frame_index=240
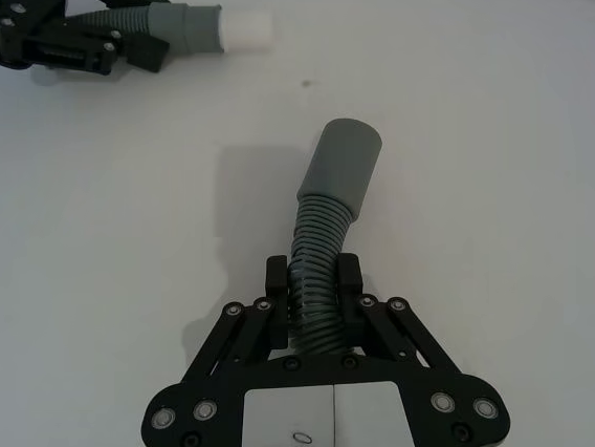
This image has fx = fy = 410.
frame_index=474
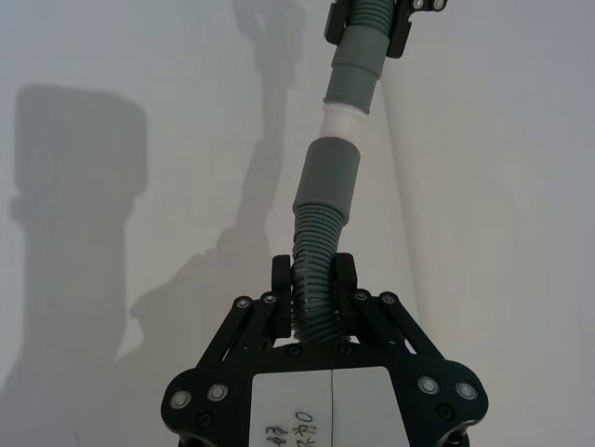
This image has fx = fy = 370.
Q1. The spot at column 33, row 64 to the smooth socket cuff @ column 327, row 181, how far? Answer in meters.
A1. ~0.140 m

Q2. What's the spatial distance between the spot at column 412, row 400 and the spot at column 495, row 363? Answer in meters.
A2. ~0.358 m

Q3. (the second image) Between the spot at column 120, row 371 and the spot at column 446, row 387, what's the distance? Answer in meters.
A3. ~0.138 m

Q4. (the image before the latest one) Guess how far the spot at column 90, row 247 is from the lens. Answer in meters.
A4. ~0.184 m

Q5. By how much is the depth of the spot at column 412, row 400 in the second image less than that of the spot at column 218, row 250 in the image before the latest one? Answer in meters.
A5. 0.083 m

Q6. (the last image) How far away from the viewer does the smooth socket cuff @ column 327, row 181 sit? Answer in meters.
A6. ~0.168 m

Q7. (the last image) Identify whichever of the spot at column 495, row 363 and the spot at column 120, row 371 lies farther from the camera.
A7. the spot at column 495, row 363

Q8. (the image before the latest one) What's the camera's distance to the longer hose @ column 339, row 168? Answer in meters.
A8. ~0.172 m

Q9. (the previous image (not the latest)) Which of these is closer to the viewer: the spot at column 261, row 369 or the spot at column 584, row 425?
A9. the spot at column 261, row 369

